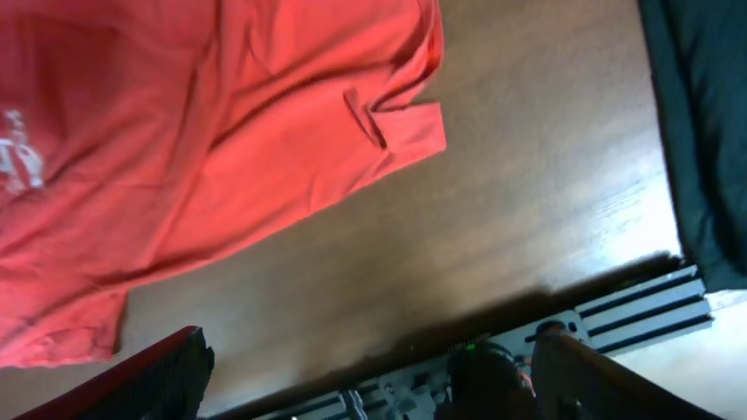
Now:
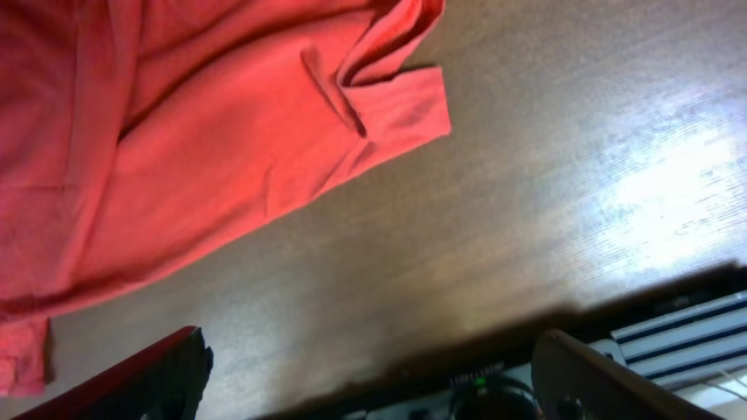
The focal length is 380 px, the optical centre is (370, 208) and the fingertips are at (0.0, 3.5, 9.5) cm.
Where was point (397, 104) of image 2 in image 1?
[409, 126]
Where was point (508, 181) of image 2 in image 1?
[490, 186]
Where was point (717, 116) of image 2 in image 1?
[638, 139]
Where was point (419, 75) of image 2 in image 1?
[424, 107]
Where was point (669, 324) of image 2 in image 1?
[619, 300]
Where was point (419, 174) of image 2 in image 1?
[424, 179]
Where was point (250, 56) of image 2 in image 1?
[308, 93]
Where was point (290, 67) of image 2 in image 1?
[335, 101]
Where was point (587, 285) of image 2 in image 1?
[556, 270]
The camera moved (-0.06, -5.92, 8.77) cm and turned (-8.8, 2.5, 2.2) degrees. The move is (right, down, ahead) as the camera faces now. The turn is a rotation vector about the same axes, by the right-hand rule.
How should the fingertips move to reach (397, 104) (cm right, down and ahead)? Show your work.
In image 1: (409, 126)
Lens distortion: small
Without the rotation = (409, 126) rotated by (8.8, -2.5, -2.2) degrees = (389, 62)
Shift in y = 62 - 104 = -42 px
Pixels from centre = 62 - 208 = -146 px
Depth = (focal length · move down - pixels from centre · move ahead) / shift = (380 · (-5.92) - (-146) · 8.77) / (-42) = (-2249.6 - (-1280.42)) / (-42) = -969.18 / (-42) = 23.1 cm
Right of the camera = (x - centre x) · depth / focal length = (397 - 370) · 23.1 / 380 = 1.6 cm
Down from the camera = (y - centre y) · depth / focal length = (104 - 208) · 23.1 / 380 = -6.3 cm
From the fingertips = (right, down, depth) - fingertips = (1.6, -6.3, 23.1) - (0.0, 3.5, 9.5) = (1.6, -9.8, 13.6) cm
Would the fingertips close on that exact spot? no
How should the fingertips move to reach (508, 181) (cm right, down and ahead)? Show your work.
In image 1: (490, 186)
Lens distortion: small
Without the rotation = (490, 186) rotated by (8.8, -2.5, -2.2) degrees = (472, 123)
Shift in y = 123 - 181 = -58 px
Pixels from centre = 123 - 208 = -85 px
Depth = (focal length · move down - pixels from centre · move ahead) / shift = (380 · (-5.92) - (-85) · 8.77) / (-58) = (-2249.6 - (-745.45)) / (-58) = -1504.15 / (-58) = 25.9 cm
Right of the camera = (x - centre x) · depth / focal length = (508 - 370) · 25.9 / 380 = 9.4 cm
Down from the camera = (y - centre y) · depth / focal length = (181 - 208) · 25.9 / 380 = -1.8 cm
From the fingertips = (right, down, depth) - fingertips = (9.4, -1.8, 25.9) - (0.0, 3.5, 9.5) = (9.4, -5.3, 16.4) cm
Would the fingertips close on that exact spot? no
